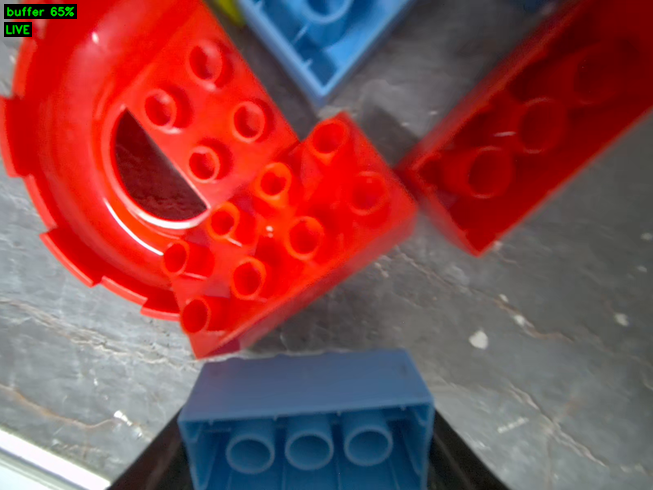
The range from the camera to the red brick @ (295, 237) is 62mm.
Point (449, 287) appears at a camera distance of 108mm.
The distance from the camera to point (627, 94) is 77mm.
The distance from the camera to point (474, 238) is 82mm.
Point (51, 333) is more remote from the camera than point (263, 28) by 41mm.
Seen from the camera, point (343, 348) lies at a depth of 113mm.
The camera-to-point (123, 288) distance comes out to 86mm.
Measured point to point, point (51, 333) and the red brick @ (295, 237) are 120mm apart.
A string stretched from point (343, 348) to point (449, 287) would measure 48mm.
